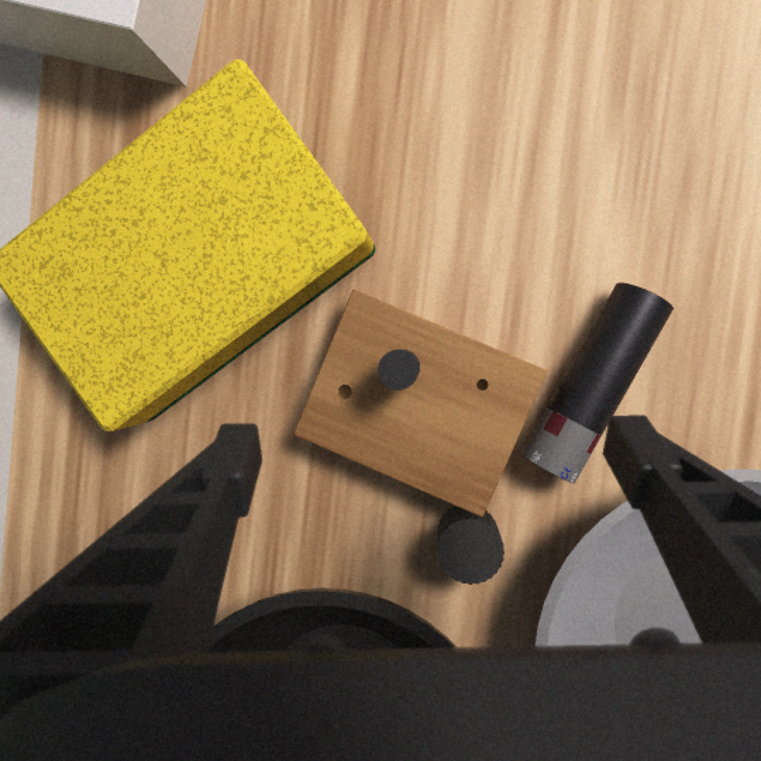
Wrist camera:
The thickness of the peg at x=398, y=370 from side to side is 1.3 cm.
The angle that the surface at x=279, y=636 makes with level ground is 50°.
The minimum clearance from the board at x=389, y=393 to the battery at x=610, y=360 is 0.5 cm.
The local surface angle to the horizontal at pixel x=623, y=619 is 0°.
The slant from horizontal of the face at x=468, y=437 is 0°.
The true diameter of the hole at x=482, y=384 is 0.4 cm.
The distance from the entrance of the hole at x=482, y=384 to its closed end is 0.5 cm.
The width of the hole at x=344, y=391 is 0.5 cm.
